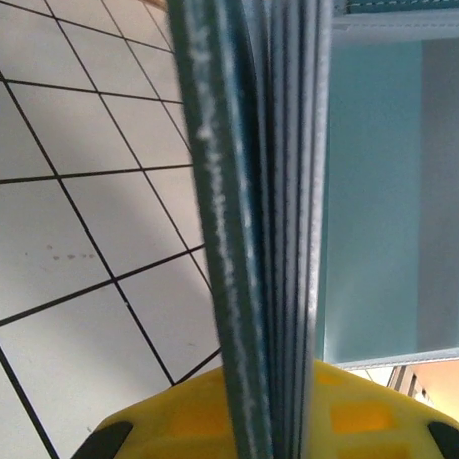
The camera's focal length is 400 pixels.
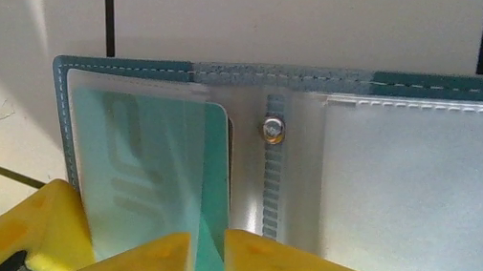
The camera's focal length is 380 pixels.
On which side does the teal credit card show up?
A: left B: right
A
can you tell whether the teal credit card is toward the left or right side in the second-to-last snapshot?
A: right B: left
A
